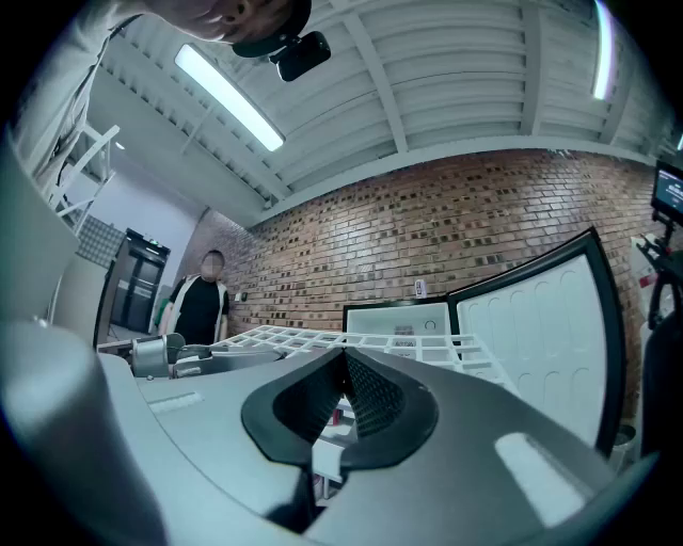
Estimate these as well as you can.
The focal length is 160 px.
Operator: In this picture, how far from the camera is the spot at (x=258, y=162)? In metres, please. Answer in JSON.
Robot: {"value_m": 1.62}
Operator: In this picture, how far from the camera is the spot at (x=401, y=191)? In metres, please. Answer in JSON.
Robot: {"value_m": 1.17}
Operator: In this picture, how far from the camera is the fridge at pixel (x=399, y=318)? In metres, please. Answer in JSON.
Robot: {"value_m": 0.67}
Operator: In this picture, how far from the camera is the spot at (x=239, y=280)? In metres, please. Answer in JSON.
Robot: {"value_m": 1.76}
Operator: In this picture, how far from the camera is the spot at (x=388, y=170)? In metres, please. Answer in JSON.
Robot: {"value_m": 1.32}
